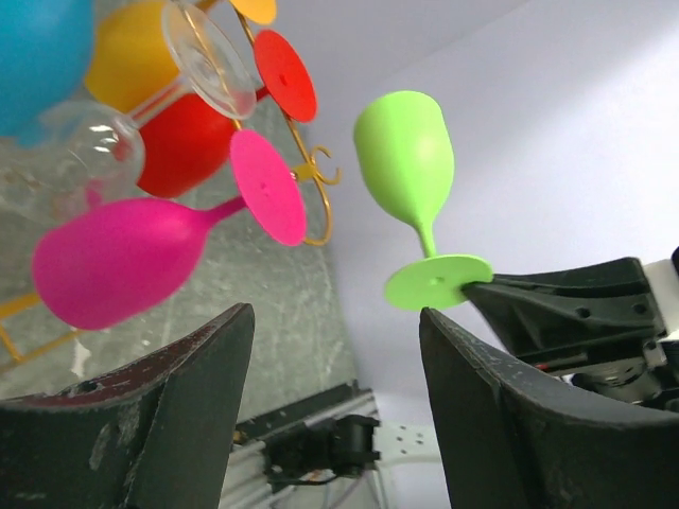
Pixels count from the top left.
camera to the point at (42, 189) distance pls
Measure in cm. I'd estimate 26.5 centimeters.
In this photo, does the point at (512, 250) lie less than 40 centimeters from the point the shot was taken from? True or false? false
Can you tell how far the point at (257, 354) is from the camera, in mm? About 686 millimeters.
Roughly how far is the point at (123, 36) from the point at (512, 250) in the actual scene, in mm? Looks like 737 millimeters.
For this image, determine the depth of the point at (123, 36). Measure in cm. Looks like 33.4 centimeters.
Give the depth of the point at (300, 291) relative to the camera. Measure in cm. Somewhere near 85.0 centimeters.
